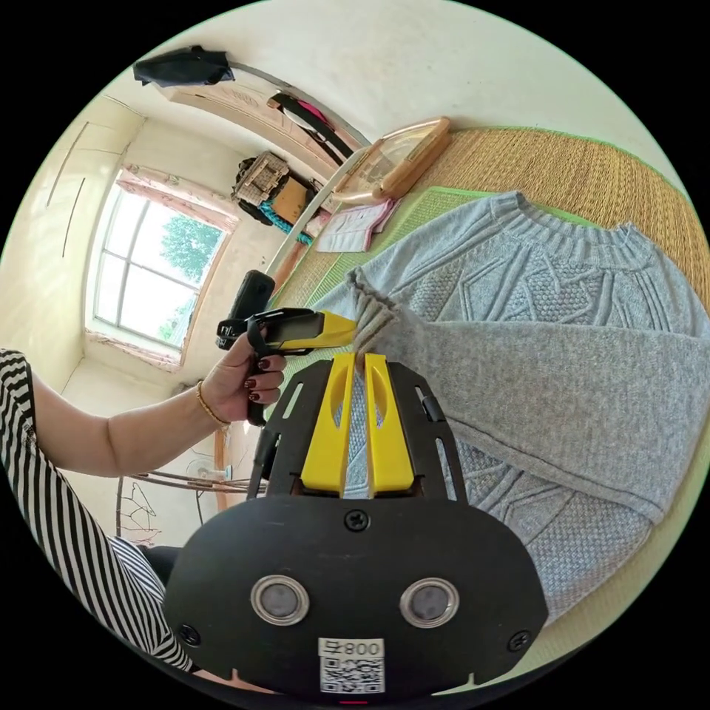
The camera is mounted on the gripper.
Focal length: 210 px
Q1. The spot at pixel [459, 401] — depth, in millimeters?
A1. 220 mm

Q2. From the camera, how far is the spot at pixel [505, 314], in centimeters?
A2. 21.3 cm

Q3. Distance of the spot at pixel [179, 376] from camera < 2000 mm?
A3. no

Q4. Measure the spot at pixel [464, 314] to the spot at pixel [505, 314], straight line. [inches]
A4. 2.3 in

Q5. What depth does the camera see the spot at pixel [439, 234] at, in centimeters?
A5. 31.8 cm

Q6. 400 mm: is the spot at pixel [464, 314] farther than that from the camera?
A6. no

